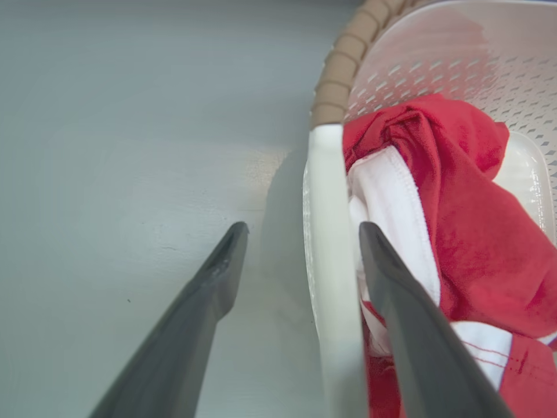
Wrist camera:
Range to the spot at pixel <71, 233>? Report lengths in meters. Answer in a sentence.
The spot at pixel <71, 233> has a depth from the camera of 0.222 meters.
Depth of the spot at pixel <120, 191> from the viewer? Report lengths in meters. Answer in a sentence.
The spot at pixel <120, 191> is at a depth of 0.229 meters.
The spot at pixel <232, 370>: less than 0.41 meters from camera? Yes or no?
Yes.
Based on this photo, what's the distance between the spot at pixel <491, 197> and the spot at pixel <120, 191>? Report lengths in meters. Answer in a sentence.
The estimated distance from the spot at pixel <120, 191> to the spot at pixel <491, 197> is 0.245 meters.
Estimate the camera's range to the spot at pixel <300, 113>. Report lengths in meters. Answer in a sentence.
The spot at pixel <300, 113> is at a depth of 0.243 meters.
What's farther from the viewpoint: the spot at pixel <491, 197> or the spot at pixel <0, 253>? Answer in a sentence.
Ranking the spot at pixel <491, 197> and the spot at pixel <0, 253> by depth, the farther comes out as the spot at pixel <0, 253>.
